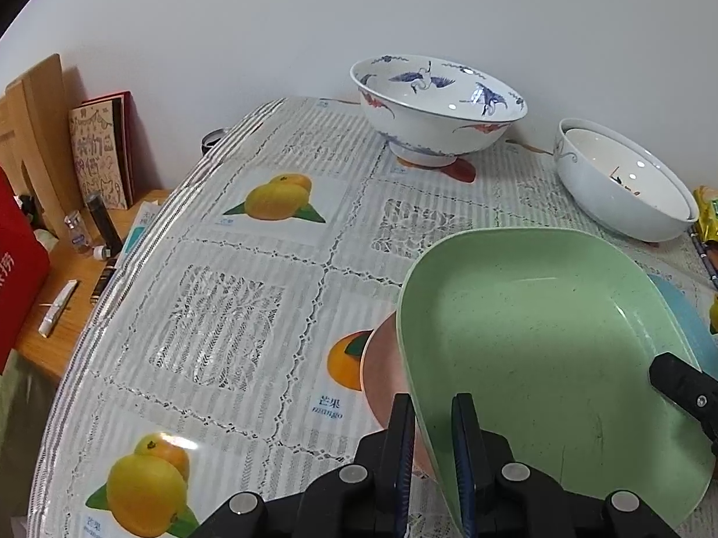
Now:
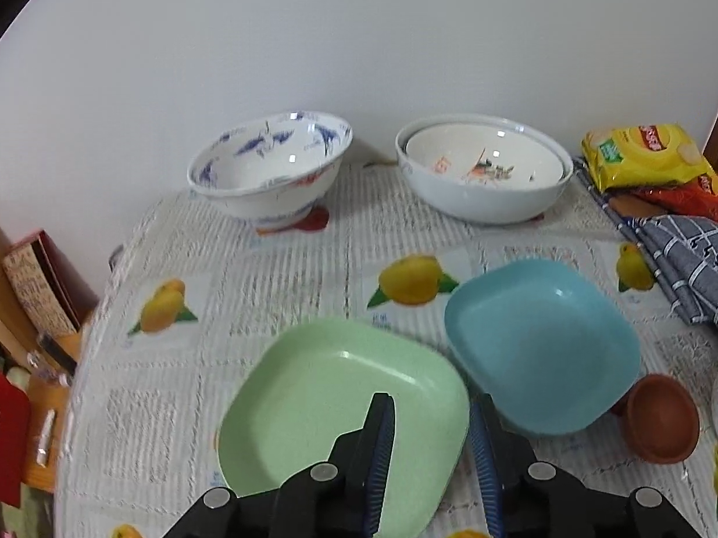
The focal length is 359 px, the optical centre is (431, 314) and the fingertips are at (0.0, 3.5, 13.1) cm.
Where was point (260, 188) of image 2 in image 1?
[436, 112]
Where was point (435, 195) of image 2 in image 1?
[589, 188]
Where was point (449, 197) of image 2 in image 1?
[599, 195]
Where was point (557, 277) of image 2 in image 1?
[675, 300]
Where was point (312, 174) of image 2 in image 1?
[496, 124]
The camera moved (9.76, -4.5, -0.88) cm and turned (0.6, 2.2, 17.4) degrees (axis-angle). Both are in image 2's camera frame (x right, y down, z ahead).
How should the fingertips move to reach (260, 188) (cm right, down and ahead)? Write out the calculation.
In image 1: (436, 112)
Lens distortion: too large to triangulate
Estimated depth ~ 26.3 cm
Right of the camera ~ -14.3 cm
Down from the camera ~ -10.6 cm
From the fingertips = (right, down, depth) - fingertips = (-14.3, -10.6, 26.3) - (0.0, 3.5, 13.1) = (-14.3, -14.1, 13.2) cm
Between the fingers? no
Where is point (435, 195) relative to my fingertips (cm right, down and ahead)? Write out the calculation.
In image 1: (589, 188)
Lens distortion: too large to triangulate
Estimated depth ~ 32.4 cm
Right of the camera ~ 0.4 cm
Down from the camera ~ -11.2 cm
From the fingertips = (right, down, depth) - fingertips = (0.4, -11.2, 32.4) - (0.0, 3.5, 13.1) = (0.4, -14.7, 19.3) cm
Between the fingers? no
